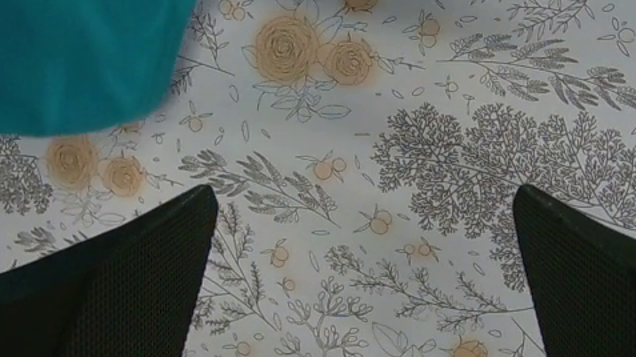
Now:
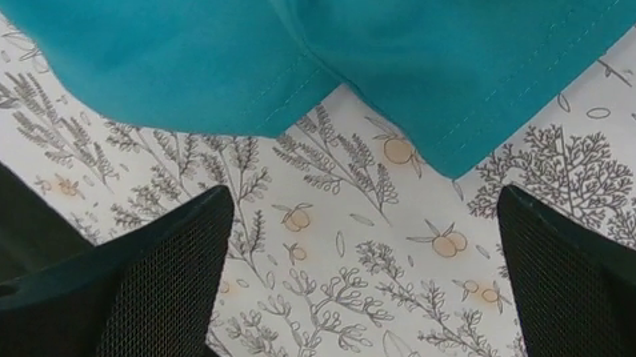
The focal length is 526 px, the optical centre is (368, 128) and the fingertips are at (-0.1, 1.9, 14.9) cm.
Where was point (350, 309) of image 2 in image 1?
[340, 317]
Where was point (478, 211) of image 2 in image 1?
[386, 187]
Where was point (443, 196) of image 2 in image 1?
[361, 188]
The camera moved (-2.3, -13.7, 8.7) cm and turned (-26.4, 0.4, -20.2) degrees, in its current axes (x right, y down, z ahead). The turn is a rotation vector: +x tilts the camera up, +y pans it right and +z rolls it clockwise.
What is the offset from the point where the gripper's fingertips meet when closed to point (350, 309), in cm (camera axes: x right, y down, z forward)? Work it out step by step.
Same point in image 1: (340, 317)
Lens distortion: small
Without the rotation = (340, 317) rotated by (26.4, -0.4, 20.2) degrees = (319, 51)
Shift in y = 51 - 309 = -258 px
Pixels from centre = 51 - 128 = -77 px
Depth = (focal length * move down - pixels from centre * move ahead) / shift = (526 * (-13.7) - (-77) * 8.7) / (-258) = (-7206.2 - (-669.9)) / (-258) = -6536.3 / (-258) = 25.3 cm
Right of the camera = (x - centre x) * depth / focal length = (350 - 368) * 25.3 / 526 = -0.9 cm
Down from the camera = (y - centre y) * depth / focal length = (309 - 128) * 25.3 / 526 = 8.7 cm
From the fingertips = (right, down, depth) - fingertips = (-0.9, 8.7, 25.3) - (-0.1, 1.9, 14.9) = (-0.8, 6.8, 10.4) cm
Between the fingers? no
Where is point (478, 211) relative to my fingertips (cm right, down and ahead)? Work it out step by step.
Same point in image 1: (386, 187)
Lens distortion: small
Without the rotation = (386, 187) rotated by (26.4, -0.4, 20.2) degrees = (405, -56)
Shift in y = -56 - 211 = -267 px
Pixels from centre = -56 - 128 = -184 px
Depth = (focal length * move down - pixels from centre * move ahead) / shift = (526 * (-13.7) - (-184) * 8.7) / (-267) = (-7206.2 - (-1600.8)) / (-267) = -5605.4 / (-267) = 21.0 cm
Right of the camera = (x - centre x) * depth / focal length = (478 - 368) * 21.0 / 526 = 4.4 cm
Down from the camera = (y - centre y) * depth / focal length = (211 - 128) * 21.0 / 526 = 3.3 cm
From the fingertips = (right, down, depth) - fingertips = (4.4, 3.3, 21.0) - (-0.1, 1.9, 14.9) = (4.5, 1.4, 6.1) cm
Between the fingers? no
